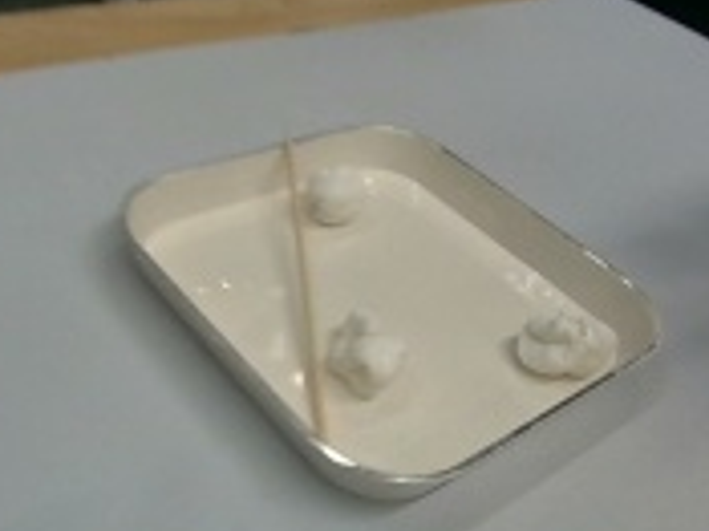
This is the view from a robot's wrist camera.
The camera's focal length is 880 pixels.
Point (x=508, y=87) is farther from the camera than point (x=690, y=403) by 16.9cm.
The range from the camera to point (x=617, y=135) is 46.4cm.
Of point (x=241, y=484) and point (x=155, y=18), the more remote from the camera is point (x=155, y=18).
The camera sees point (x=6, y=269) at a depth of 28.8cm.
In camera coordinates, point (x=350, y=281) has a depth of 32.1cm.
